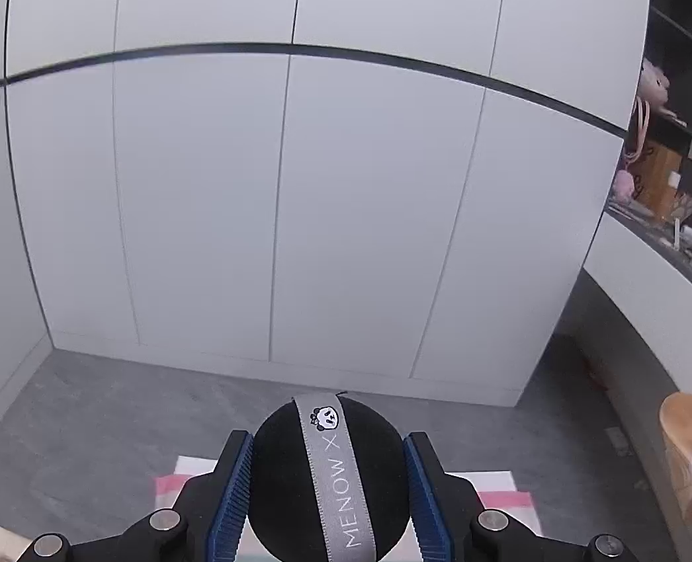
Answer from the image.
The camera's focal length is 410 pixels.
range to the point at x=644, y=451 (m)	1.185
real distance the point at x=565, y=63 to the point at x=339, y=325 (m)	0.997
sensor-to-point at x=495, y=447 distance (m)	1.200
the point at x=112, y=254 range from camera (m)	1.103
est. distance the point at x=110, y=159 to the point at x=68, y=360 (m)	0.797
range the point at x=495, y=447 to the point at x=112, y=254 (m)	1.377
